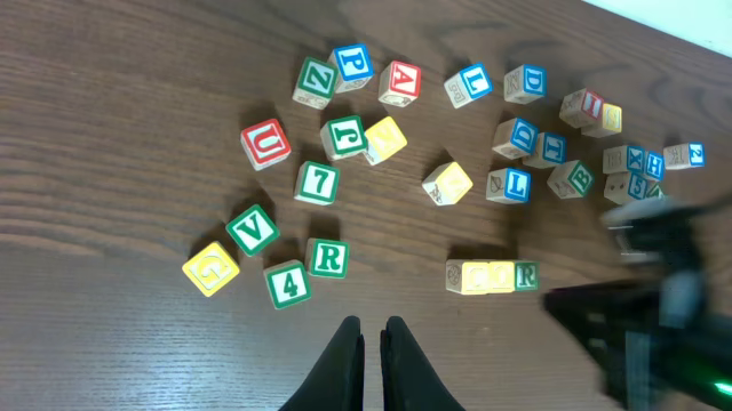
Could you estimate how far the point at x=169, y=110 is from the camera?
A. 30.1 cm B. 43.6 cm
A.
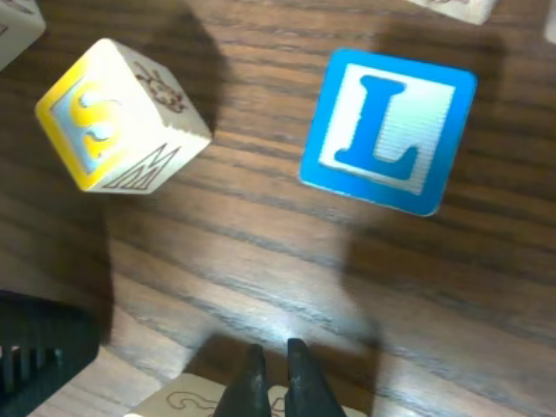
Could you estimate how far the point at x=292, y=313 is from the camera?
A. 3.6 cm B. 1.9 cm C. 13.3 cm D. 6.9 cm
C.
